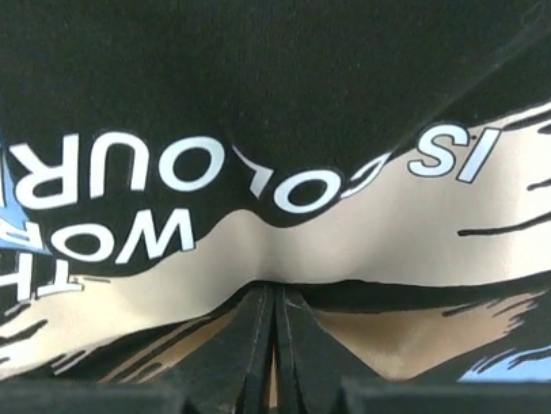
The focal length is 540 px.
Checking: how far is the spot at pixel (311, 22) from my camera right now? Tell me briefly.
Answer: The z-distance from the camera to the spot at pixel (311, 22) is 100 mm.
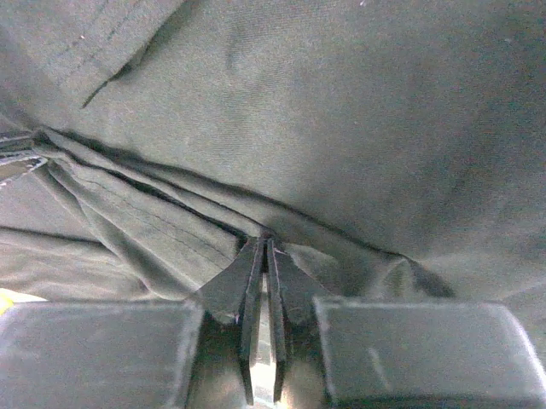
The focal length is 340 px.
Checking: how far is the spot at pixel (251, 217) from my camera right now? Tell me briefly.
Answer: The z-distance from the camera to the spot at pixel (251, 217) is 149 mm.
